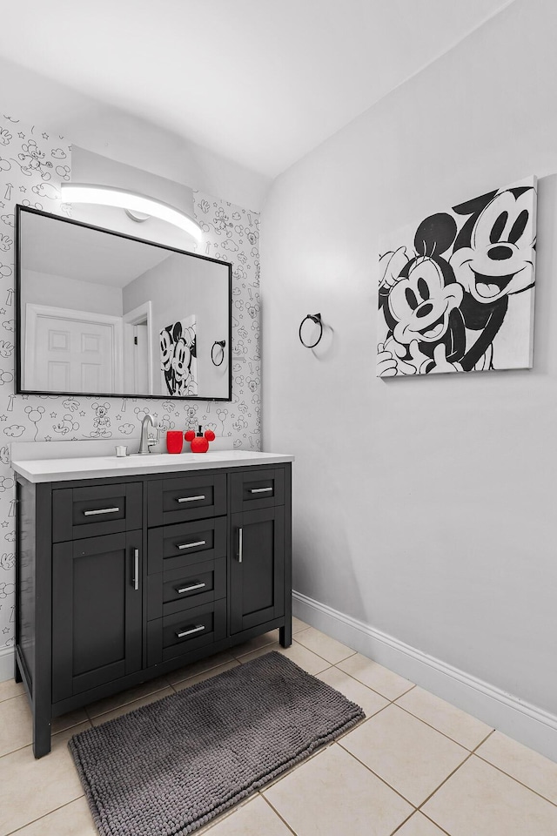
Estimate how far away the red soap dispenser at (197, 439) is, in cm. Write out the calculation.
Opposite edges: (184, 439), (215, 439)
True size ≈ 16.1 cm
Size in pixels = 215 - 184 = 31 px
Focal length ≈ 460 px
Distance from the camera = focal length * true size / size in pixels = 460 * 16.1 / 31 = 238.9 cm
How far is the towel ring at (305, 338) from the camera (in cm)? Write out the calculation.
Opposite edges: (311, 314), (311, 350)
True size ≈ 18.5 cm
Size in pixels = 350 - 314 = 36 px
Distance from the camera = focal length * true size / size in pixels = 460 * 18.5 / 36 = 236.4 cm
